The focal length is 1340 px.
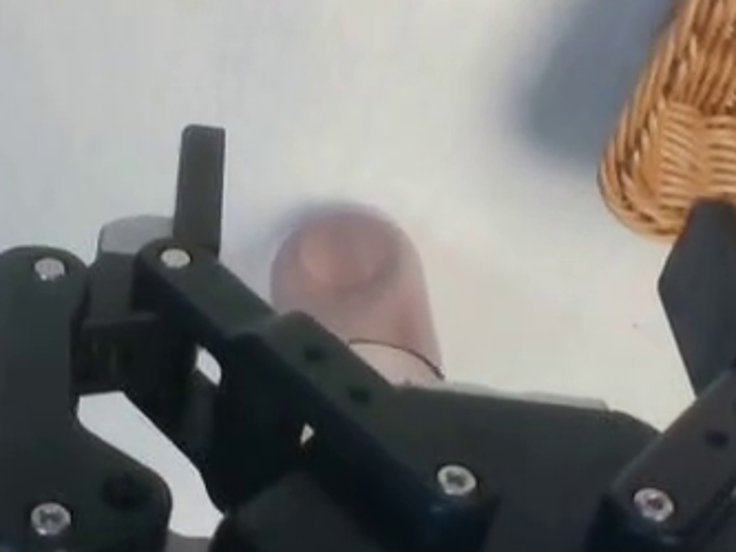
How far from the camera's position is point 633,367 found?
63.2cm

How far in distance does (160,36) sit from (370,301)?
0.128 meters

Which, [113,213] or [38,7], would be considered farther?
[113,213]

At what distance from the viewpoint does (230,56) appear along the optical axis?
51.9 cm

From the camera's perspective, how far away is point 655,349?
0.626 meters

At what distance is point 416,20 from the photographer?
1.696 feet

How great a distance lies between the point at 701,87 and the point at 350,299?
155mm

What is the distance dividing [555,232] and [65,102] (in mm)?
211

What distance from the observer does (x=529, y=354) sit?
62.3cm

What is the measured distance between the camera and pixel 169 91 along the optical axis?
526 mm

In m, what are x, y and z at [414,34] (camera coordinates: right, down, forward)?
(0.017, -0.090, 0.520)

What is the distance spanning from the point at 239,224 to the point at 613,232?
15.8cm

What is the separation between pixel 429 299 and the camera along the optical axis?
598 mm

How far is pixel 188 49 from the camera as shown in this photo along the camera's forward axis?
1.693ft

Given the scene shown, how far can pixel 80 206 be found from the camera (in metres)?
0.555

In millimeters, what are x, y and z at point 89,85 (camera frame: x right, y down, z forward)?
(-108, -74, 522)

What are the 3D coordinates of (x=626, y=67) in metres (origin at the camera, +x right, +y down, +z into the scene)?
(0.098, -0.079, 0.536)

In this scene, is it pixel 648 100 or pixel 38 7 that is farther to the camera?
pixel 38 7

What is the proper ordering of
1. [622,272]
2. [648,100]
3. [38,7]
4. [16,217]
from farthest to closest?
[622,272]
[16,217]
[38,7]
[648,100]

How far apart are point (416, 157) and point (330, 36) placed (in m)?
0.065

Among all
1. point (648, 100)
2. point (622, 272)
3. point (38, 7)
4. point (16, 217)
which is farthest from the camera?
point (622, 272)

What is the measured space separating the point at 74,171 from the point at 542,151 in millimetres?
189
